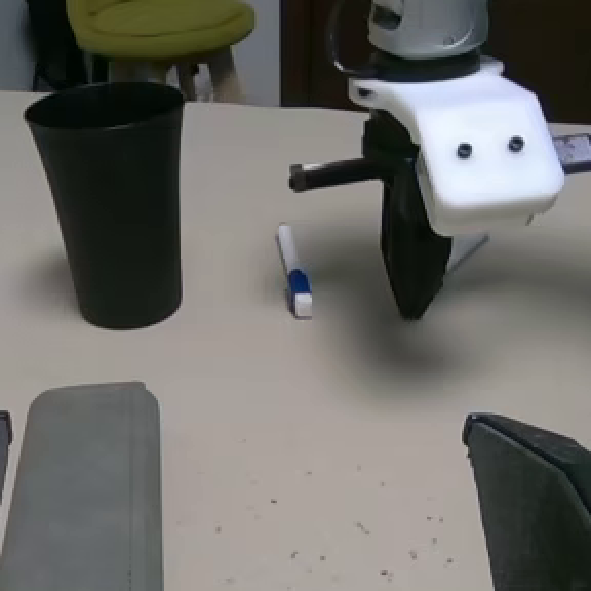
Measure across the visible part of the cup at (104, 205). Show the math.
True size ~ 13.0 cm
Edges: (104, 85), (104, 327)
Apparent size = 327 - 85 = 242 px
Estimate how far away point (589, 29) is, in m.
1.945
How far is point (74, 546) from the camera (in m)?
0.278
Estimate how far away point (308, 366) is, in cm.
40.1
